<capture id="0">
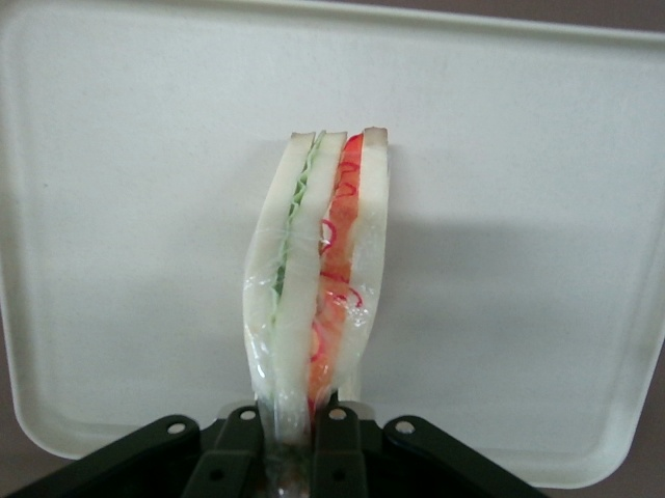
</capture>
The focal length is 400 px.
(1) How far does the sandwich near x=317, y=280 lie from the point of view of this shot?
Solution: Roughly 12.6 cm
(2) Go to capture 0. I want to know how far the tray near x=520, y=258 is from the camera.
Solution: Roughly 23.3 cm
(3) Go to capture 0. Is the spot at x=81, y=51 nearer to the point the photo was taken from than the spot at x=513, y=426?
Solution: Yes
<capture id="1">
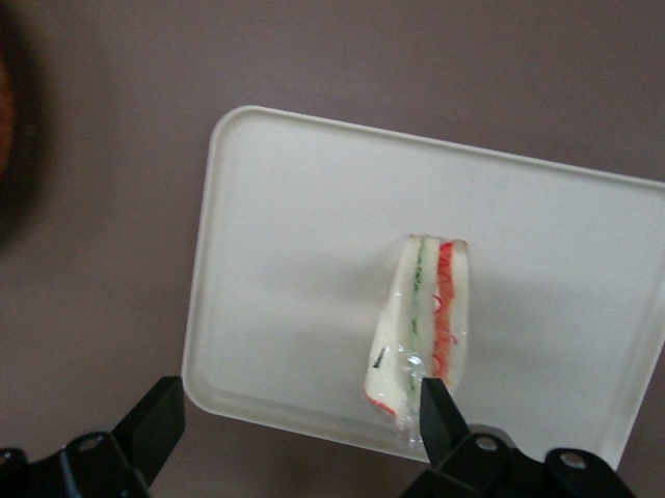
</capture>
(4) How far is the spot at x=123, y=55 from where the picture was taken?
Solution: Roughly 31.9 cm
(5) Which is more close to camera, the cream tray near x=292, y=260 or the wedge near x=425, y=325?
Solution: The wedge
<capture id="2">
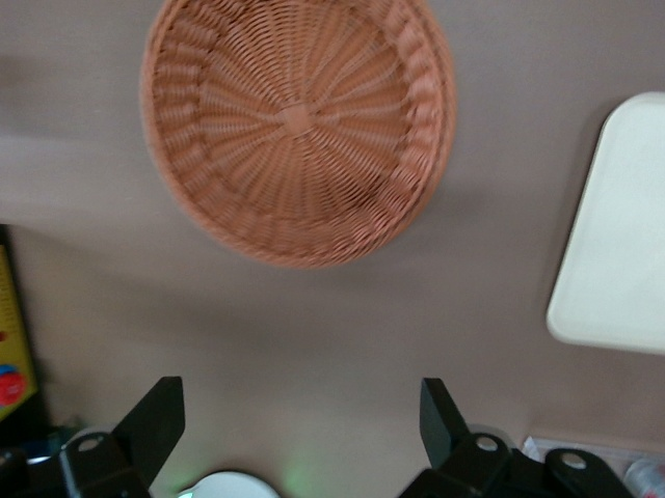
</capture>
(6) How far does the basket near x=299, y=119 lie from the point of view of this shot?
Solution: Roughly 41.2 cm
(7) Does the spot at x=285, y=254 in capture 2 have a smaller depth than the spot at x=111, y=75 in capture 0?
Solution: No
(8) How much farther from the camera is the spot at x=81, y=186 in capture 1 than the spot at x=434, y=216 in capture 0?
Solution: 11.5 cm
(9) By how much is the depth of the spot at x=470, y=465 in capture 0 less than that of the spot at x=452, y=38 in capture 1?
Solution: 20.2 cm
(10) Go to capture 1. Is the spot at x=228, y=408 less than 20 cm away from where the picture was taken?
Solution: No
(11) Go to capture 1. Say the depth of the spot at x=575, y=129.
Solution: Roughly 30.0 cm
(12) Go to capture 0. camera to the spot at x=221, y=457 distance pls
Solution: Roughly 9.3 cm
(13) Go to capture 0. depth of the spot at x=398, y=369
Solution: Roughly 25.0 cm
